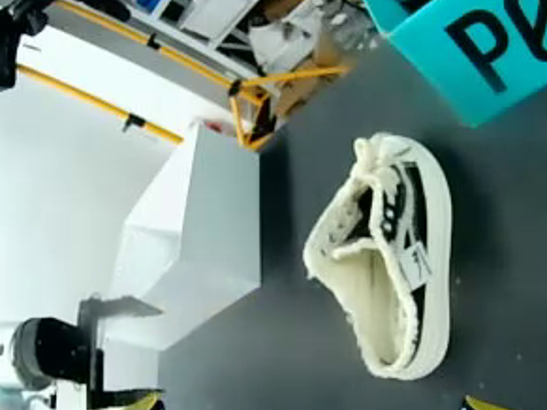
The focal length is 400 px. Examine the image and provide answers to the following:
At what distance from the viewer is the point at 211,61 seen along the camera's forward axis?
99.91 inches

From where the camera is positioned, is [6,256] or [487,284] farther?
[6,256]

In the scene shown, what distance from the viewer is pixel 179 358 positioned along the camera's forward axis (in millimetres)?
739

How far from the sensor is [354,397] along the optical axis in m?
0.373

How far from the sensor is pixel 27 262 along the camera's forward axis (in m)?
1.483

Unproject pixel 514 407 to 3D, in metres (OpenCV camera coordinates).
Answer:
(0.189, 0.154, 0.240)

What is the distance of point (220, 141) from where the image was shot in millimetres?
728

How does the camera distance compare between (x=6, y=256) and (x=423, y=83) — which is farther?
(x=6, y=256)

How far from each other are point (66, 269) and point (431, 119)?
163.6 centimetres

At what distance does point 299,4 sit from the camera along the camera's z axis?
2.258 metres

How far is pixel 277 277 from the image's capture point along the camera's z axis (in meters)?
0.574

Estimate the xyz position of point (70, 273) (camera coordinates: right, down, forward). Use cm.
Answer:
(-91.2, 27.0, 159.3)

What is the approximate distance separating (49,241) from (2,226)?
9.58 inches

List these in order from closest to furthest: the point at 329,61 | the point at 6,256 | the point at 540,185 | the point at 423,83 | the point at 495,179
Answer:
the point at 540,185, the point at 495,179, the point at 423,83, the point at 6,256, the point at 329,61

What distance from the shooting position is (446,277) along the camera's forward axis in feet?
1.124

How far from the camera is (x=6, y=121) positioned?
170.3 cm

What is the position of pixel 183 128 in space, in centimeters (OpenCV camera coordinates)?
(-58.5, -50.2, 251.0)

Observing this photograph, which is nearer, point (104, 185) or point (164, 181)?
point (164, 181)

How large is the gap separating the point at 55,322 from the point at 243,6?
222.6cm

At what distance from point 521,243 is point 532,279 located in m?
0.035

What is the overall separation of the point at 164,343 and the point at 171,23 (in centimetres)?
219.4

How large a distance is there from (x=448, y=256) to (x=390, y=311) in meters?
0.078

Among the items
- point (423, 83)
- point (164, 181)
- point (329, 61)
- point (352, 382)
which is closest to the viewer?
point (352, 382)
